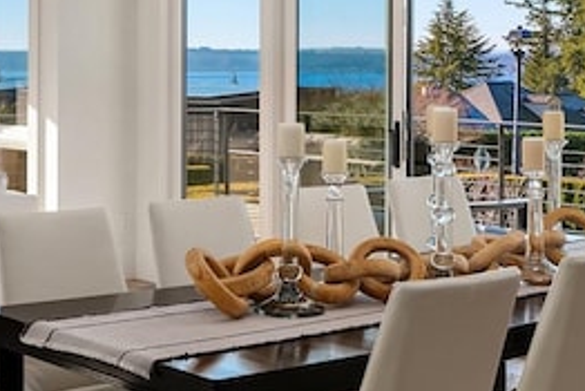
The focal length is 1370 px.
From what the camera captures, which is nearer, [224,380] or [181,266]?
[224,380]

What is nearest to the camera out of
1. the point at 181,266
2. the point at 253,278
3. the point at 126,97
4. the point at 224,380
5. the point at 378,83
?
the point at 224,380

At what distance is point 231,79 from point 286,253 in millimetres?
4249

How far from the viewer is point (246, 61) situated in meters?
7.65

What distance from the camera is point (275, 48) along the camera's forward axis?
7392 mm

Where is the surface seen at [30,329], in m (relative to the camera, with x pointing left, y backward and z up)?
(0.65, -3.41, -0.33)

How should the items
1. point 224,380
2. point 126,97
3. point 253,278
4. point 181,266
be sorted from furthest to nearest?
1. point 126,97
2. point 181,266
3. point 253,278
4. point 224,380

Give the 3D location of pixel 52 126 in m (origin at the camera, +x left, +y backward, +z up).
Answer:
(1.40, -7.95, 0.40)

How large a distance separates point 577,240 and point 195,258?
1.69 m

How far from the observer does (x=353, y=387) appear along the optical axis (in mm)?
3184

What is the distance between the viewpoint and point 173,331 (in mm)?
3373

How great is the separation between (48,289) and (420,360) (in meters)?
1.61

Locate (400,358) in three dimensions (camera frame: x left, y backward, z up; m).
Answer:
(-0.21, -2.74, -0.32)

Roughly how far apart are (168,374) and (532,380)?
815 mm

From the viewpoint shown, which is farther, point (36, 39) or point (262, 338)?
point (36, 39)

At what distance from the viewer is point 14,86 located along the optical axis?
862 centimetres

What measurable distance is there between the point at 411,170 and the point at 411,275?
9.52 ft

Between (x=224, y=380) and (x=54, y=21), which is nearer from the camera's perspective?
(x=224, y=380)

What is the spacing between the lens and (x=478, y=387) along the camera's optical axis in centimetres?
295

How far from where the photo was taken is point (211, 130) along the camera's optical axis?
7952mm

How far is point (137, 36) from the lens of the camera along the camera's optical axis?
821cm

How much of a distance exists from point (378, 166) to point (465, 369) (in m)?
4.06

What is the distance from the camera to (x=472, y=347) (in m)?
2.87
